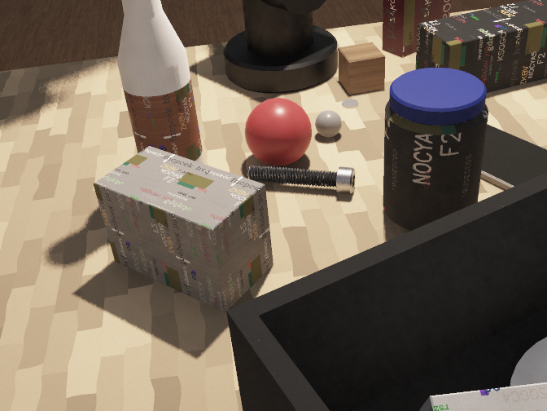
> Which has the lower depth value, the box at (513, 41) or the jar at (433, 144)?
1. the jar
2. the box
1.
> From where this photo was taken, how far away is the ball at (328, 123)?
1. 150 millimeters
2. 707 millimeters
3. 69 millimeters
4. 326 millimeters
2.
> What's the camera's distance to pixel (138, 50)?
1. 561 millimeters
2. 878 millimeters
3. 358 millimeters
4. 1375 millimeters
1.
